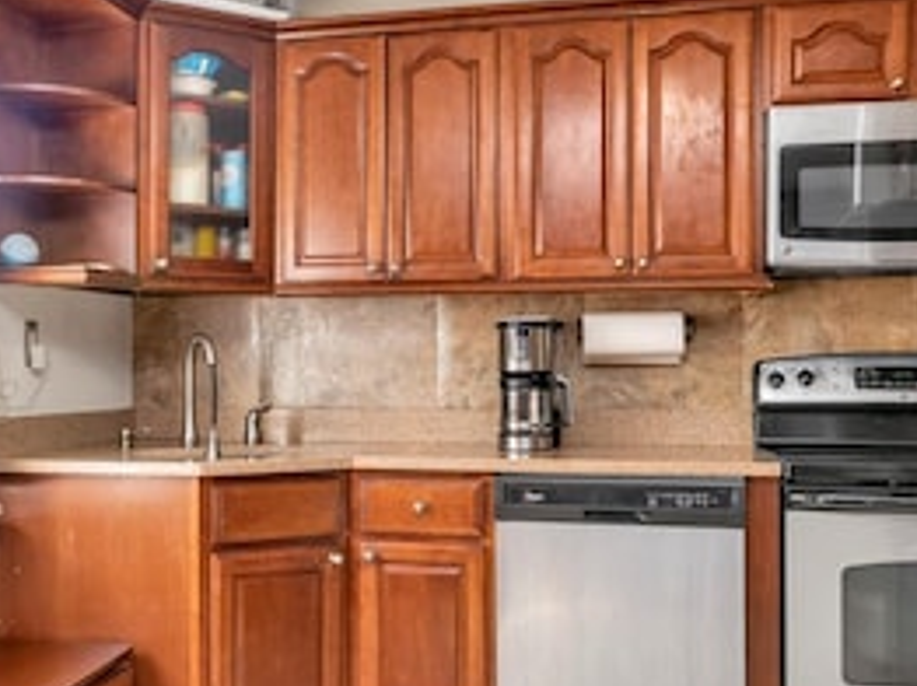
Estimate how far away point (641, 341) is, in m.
3.031
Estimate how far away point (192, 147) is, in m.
3.052
